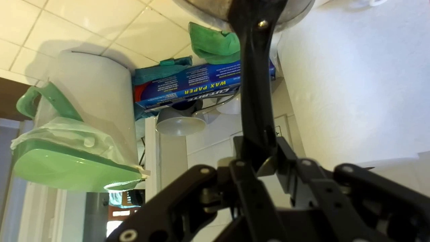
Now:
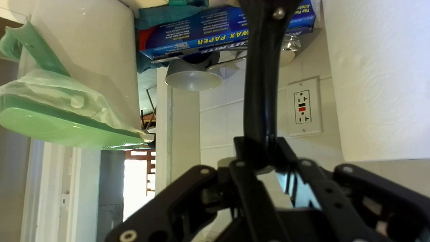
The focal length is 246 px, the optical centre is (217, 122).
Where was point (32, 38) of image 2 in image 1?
[54, 93]
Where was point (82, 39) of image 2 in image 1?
[92, 93]
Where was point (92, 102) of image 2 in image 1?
[101, 142]
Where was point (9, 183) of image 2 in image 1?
out of view
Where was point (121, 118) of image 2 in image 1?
[124, 155]
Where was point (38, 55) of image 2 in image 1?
[58, 106]
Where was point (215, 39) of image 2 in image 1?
[198, 89]
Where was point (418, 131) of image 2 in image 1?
[356, 143]
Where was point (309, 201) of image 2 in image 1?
on the gripper
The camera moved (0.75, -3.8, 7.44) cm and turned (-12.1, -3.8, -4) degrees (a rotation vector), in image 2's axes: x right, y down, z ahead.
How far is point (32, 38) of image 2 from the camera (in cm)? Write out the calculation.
Same point in image 1: (54, 93)
Lens distortion: small
Without the rotation = (54, 93) rotated by (12.1, 3.8, 4) degrees = (73, 29)
Disparity in x = 73 - 32 = 41 px
Pixels from centre = 73 - 217 = -144 px
Depth = (focal length * move right - pixels from centre * move ahead) / disparity = (246 * 0.75 - (-144) * 7.44) / 41 = (184.5 - (-1071.36)) / 41 = 1255.86 / 41 = 30.6 cm
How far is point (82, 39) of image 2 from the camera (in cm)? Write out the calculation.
Same point in image 1: (92, 93)
Lens distortion: small
Without the rotation = (92, 93) rotated by (12.1, 3.8, 4) degrees = (110, 31)
Disparity in x = 110 - 82 = 28 px
Pixels from centre = 110 - 217 = -107 px
Depth = (focal length * move right - pixels from centre * move ahead) / disparity = (246 * 0.75 - (-107) * 7.44) / 28 = (184.5 - (-796.08)) / 28 = 980.58 / 28 = 35.0 cm
